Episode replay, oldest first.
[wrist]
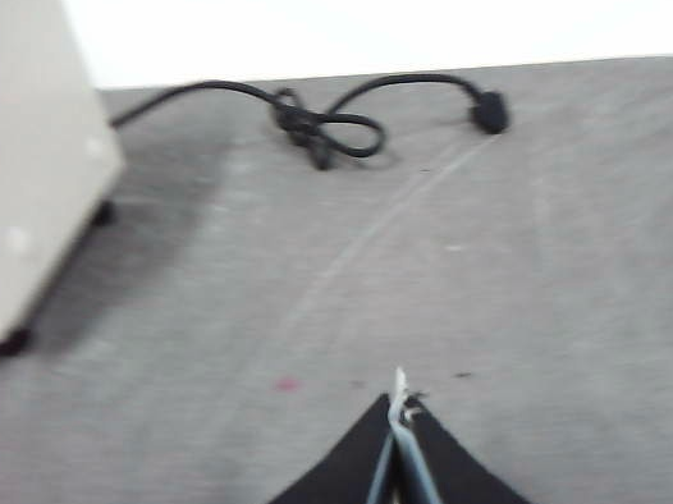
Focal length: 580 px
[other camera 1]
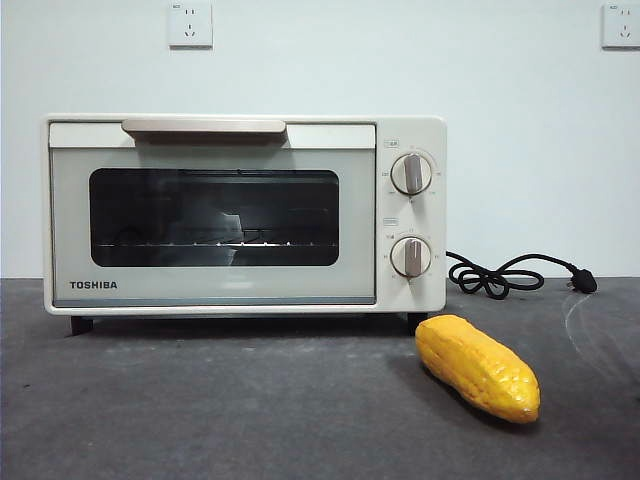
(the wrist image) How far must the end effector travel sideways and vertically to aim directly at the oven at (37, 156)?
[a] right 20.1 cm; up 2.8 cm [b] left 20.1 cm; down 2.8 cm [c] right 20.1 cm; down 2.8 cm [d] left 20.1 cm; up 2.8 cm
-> [d] left 20.1 cm; up 2.8 cm
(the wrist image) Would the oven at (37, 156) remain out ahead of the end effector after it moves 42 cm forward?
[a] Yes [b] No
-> [b] No
